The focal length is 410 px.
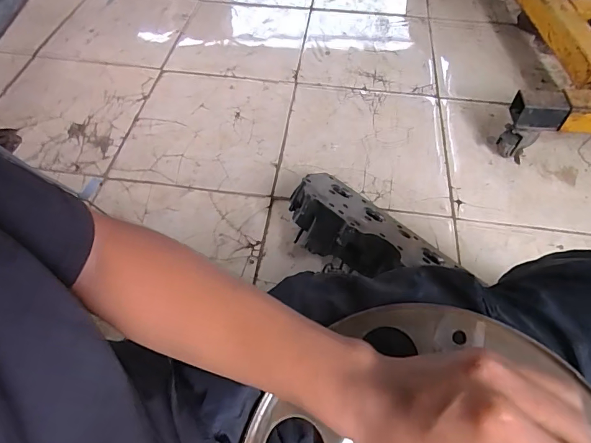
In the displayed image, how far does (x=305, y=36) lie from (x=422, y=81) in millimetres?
401

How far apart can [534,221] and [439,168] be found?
0.231m

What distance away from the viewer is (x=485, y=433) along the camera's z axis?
23.0 cm

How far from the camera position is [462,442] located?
0.778 feet

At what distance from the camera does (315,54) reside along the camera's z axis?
120.5 centimetres

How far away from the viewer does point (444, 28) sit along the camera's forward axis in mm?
1265

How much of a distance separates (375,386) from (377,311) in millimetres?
84

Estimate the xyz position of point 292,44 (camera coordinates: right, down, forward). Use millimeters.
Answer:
(-9, -588, 1284)

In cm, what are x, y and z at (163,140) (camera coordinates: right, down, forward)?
(-33.2, -20.8, 100.9)

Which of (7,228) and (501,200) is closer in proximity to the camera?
(7,228)

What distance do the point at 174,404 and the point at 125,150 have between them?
815mm

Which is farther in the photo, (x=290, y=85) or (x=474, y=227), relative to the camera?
(x=290, y=85)

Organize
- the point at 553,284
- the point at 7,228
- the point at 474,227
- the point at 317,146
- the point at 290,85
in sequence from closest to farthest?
the point at 7,228, the point at 553,284, the point at 474,227, the point at 317,146, the point at 290,85

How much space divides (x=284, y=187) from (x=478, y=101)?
0.612 m

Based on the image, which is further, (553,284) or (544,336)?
(553,284)

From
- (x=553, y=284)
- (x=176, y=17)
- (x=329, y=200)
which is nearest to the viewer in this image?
(x=553, y=284)

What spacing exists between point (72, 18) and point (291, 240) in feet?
3.274

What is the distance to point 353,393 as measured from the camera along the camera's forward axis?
0.927 feet

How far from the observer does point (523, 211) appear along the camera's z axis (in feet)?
3.014

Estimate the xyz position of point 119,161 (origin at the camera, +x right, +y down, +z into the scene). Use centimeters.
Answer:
(-42.9, -15.1, 98.3)

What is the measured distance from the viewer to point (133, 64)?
114.1 centimetres

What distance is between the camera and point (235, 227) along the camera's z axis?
0.898 metres

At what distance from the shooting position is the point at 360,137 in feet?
3.428
